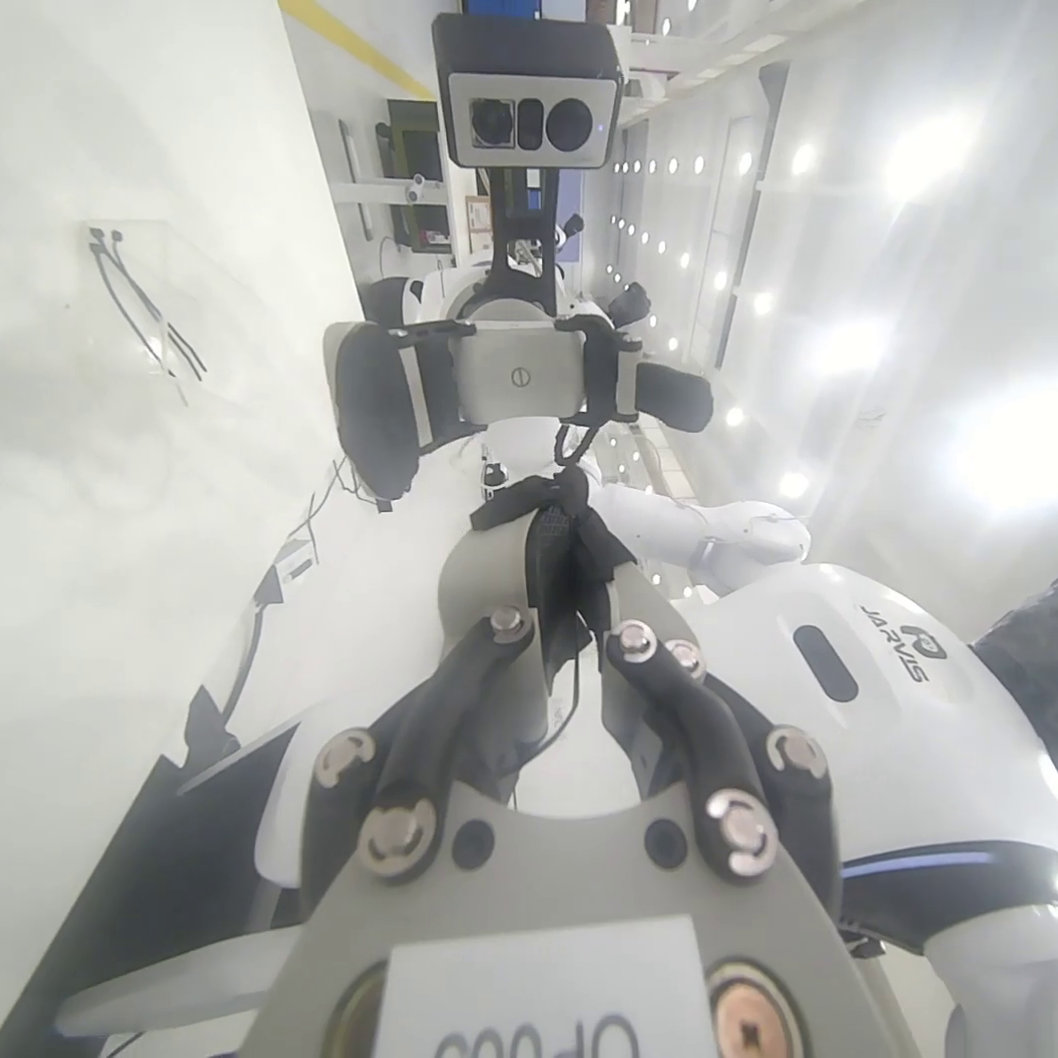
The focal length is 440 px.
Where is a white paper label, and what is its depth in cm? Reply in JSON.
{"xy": [621, 990], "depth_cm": 4.5}
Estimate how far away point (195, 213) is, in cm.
33.9
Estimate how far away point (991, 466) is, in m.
3.190
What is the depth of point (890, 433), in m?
3.897
